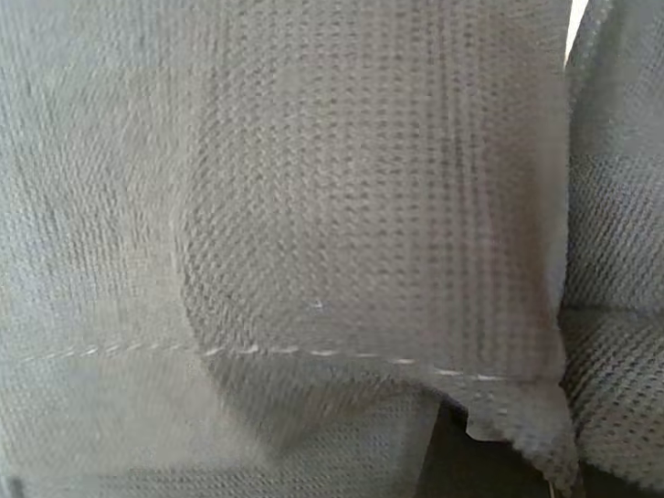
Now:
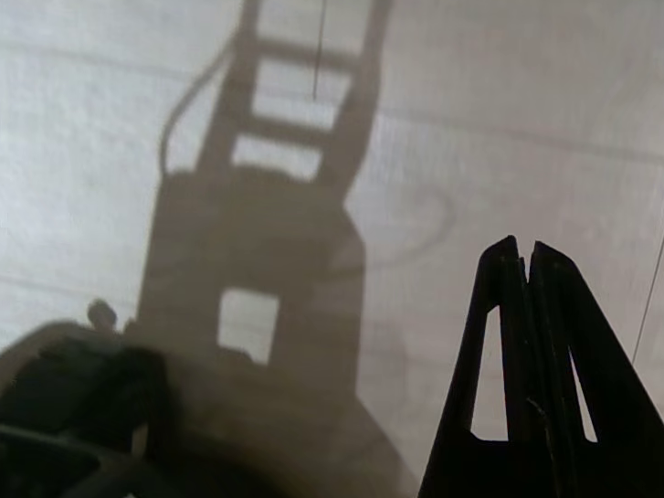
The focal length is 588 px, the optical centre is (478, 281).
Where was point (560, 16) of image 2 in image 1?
out of view
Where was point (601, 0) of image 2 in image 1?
out of view
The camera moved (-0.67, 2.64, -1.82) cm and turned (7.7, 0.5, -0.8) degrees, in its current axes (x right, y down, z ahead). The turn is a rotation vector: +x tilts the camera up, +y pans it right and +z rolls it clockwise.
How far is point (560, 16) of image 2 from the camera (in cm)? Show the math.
Match in image 1: out of view, so can't triangulate
Depth ≈ 42.7 cm
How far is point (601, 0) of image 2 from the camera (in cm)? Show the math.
Match in image 1: out of view, so can't triangulate
Depth ≈ 42.2 cm
